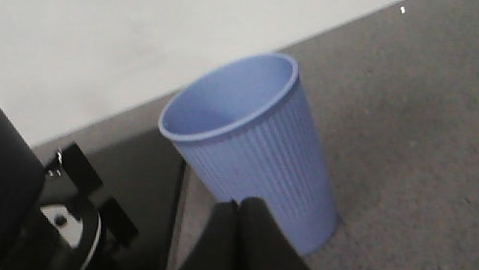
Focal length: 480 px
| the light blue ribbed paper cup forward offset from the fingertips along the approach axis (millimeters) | 110 |
